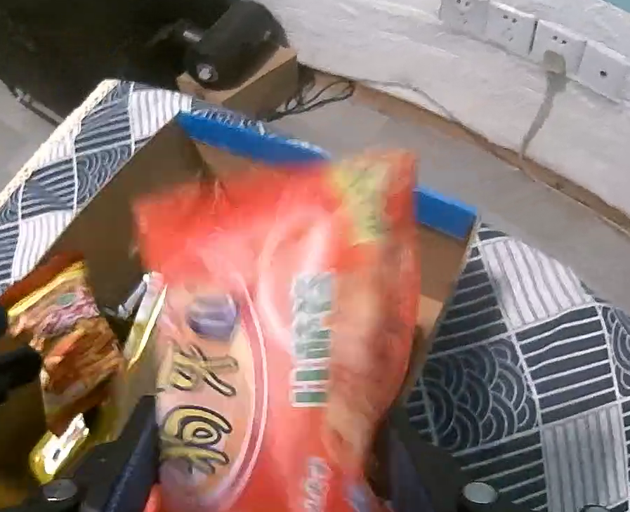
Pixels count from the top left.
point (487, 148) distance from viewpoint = 33 inches
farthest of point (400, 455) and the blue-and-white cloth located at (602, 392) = the blue-and-white cloth located at (602, 392)
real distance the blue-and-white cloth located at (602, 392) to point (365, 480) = 10 inches
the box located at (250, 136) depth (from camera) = 11 inches
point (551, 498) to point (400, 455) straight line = 9 inches
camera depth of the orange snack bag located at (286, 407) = 4 inches
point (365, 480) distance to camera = 4 inches
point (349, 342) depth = 4 inches
